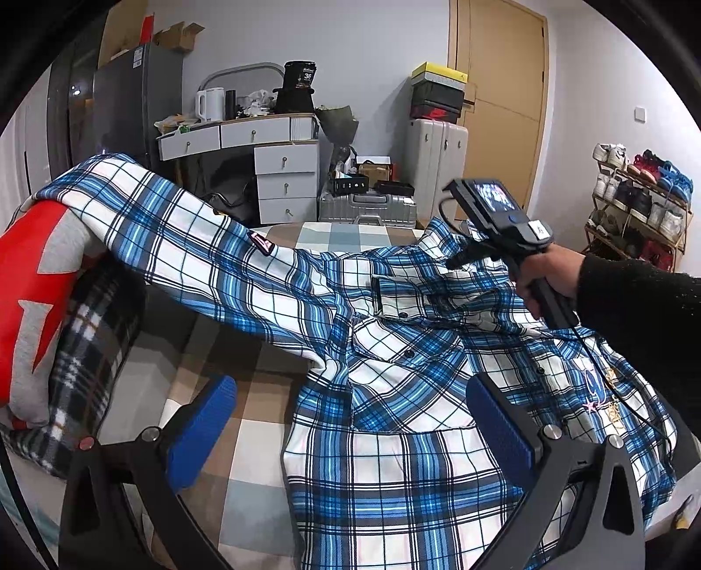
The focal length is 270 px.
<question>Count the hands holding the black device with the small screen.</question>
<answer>There is one hand holding it.</answer>
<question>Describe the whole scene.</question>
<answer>A blue, white and black plaid shirt is spread over a checked surface in a room, with a hand on the right holding a black device with a small screen above it. Behind it are a white desk with drawers, suitcases and a wooden door, and a rack of shoes stands on the right. A red and grey cushion is at the left, and two gripper jaws with blue pads reach in from the bottom.</answer>
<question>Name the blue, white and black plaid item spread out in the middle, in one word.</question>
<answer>Shirt</answer>
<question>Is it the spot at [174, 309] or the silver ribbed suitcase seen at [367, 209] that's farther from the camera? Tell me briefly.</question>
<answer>Looks like the silver ribbed suitcase seen at [367, 209].</answer>
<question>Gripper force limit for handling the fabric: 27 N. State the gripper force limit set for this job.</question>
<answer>27 N</answer>
